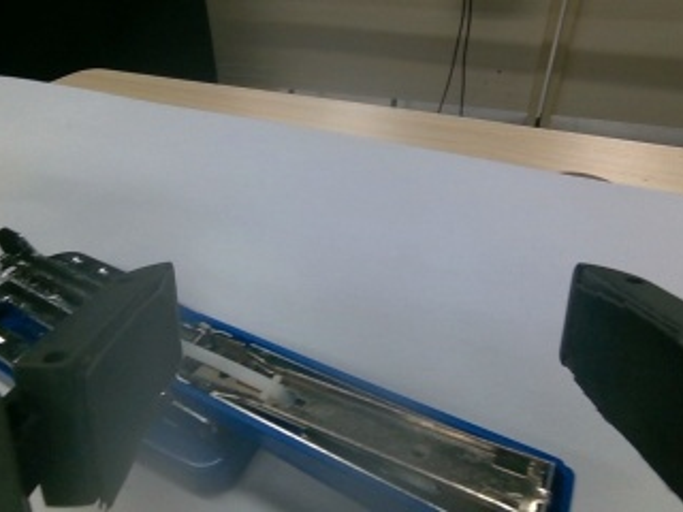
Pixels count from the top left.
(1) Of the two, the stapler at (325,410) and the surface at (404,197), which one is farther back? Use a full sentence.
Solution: Of the pair the stapler at (325,410) and the surface at (404,197), the one farther out is the surface at (404,197).
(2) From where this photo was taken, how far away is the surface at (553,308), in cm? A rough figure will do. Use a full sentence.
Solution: Measured from the camera, the surface at (553,308) is 19 cm away.
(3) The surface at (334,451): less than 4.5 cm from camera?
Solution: no
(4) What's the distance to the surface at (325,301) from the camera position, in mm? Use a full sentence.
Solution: The camera sees the surface at (325,301) at a depth of 195 mm.
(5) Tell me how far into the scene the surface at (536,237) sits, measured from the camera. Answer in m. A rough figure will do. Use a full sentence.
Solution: The distance from the camera to the surface at (536,237) is 0.22 m.
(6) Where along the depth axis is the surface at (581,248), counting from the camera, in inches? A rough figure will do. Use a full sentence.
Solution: In camera coordinates, the surface at (581,248) has a depth of 8 in.
